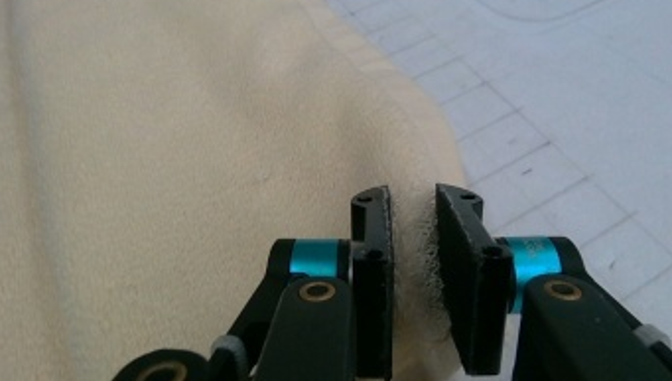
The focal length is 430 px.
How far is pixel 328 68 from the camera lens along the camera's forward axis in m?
0.183

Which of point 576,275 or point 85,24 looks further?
point 85,24

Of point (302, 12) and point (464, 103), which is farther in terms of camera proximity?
point (302, 12)

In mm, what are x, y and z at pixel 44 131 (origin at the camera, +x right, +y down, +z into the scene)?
(-126, -25, 196)

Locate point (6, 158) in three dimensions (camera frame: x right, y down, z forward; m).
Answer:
(-0.139, -0.013, 0.193)

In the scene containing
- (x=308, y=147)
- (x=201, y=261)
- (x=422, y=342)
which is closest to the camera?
(x=422, y=342)

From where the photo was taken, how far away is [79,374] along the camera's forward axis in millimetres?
124

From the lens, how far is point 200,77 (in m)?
0.203

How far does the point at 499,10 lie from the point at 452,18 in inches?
0.91

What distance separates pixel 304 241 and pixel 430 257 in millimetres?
34

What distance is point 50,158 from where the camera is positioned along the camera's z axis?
0.187 metres

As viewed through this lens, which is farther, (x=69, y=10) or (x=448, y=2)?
(x=69, y=10)

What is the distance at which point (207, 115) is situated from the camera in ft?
0.621

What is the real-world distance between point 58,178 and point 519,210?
17.7 centimetres

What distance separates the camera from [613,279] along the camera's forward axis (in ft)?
0.403

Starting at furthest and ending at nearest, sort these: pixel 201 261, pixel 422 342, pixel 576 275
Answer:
pixel 201 261, pixel 422 342, pixel 576 275

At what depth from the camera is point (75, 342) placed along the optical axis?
0.424 ft

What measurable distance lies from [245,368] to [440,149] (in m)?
0.107

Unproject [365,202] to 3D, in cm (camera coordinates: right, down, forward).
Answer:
(0.7, 0.3, 10.3)

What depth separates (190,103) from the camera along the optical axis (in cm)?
19.5

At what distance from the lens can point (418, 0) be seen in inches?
8.44

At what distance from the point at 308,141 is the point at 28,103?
13.7cm

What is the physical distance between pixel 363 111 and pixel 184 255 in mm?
82
